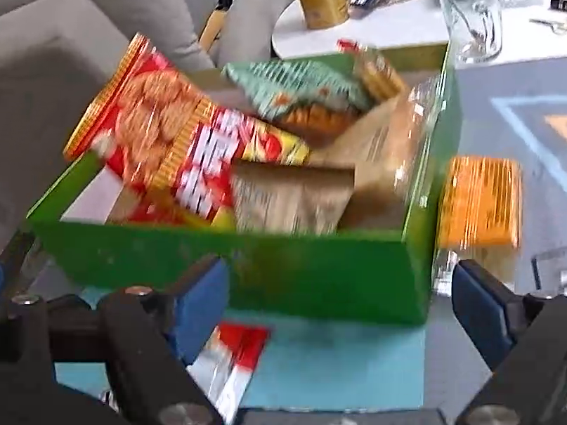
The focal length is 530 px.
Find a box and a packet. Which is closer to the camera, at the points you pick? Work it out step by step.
Box: at (362, 275), depth ≈ 24.1 cm
Packet: at (171, 145), depth ≈ 29.0 cm
Depths: 24.1 < 29.0
Closer: box
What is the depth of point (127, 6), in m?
0.555
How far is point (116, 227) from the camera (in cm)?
28.0
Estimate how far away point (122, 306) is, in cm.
8.6
